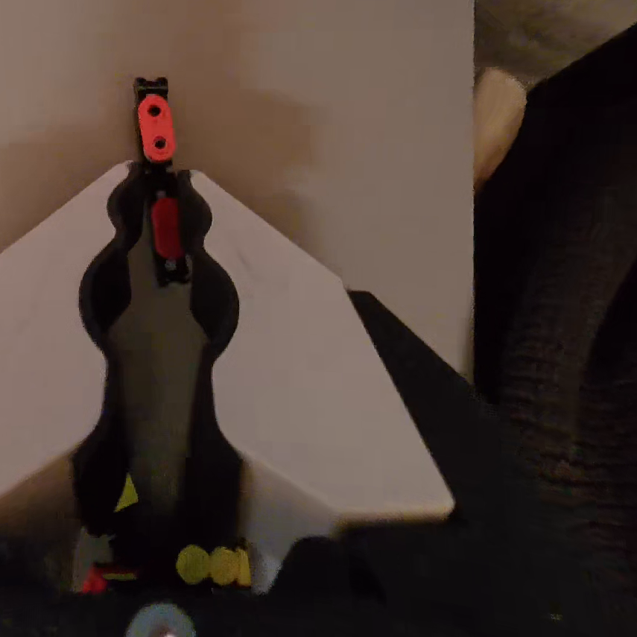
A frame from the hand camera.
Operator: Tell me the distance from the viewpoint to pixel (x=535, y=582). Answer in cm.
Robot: 7.0 cm
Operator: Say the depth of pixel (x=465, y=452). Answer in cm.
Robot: 8.0 cm
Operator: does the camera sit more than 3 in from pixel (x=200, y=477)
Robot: yes
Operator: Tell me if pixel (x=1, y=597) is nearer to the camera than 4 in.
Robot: yes
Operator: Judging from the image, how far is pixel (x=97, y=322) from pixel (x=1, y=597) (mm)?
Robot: 44 mm
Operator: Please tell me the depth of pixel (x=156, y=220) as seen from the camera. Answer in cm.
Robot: 14.4 cm
